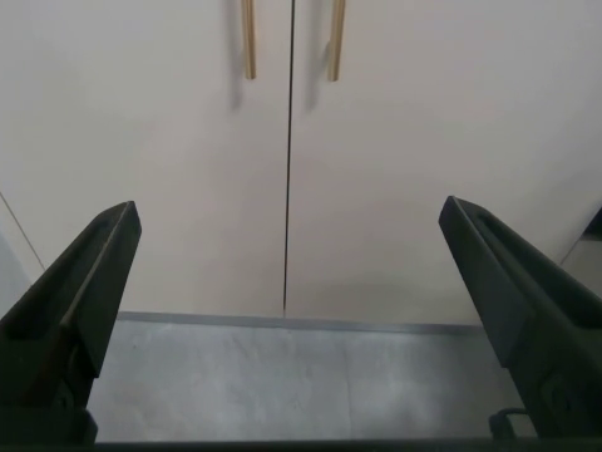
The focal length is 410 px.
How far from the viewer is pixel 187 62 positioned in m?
0.39

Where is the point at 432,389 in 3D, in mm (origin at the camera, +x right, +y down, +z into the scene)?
(221, 279, 714)

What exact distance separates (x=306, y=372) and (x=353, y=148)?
0.43 metres

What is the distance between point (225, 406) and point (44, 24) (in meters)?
0.59

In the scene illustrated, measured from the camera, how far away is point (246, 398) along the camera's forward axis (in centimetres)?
68.1

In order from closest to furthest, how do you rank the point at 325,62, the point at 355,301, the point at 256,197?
1. the point at 325,62
2. the point at 256,197
3. the point at 355,301

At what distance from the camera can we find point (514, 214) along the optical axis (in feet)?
1.70

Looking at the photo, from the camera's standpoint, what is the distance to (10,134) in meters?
0.44

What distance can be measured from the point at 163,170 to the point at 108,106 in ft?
0.30

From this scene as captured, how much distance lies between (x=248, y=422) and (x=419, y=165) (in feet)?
1.59

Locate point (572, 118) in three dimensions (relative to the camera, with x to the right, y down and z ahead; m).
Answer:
(0.271, -0.108, 0.435)

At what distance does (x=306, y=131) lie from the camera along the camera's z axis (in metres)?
0.44

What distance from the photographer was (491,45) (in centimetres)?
38.5

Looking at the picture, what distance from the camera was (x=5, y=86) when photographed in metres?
0.40

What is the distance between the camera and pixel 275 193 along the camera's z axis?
49.3 cm

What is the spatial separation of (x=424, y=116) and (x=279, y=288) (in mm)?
314

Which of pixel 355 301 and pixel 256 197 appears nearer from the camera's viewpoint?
pixel 256 197

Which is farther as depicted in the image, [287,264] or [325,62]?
[287,264]

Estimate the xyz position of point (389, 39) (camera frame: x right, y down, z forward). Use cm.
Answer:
(7.9, -16.8, 37.8)

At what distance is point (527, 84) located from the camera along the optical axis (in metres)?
0.41

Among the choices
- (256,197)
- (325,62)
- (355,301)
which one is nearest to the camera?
(325,62)

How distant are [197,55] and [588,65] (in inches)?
14.28
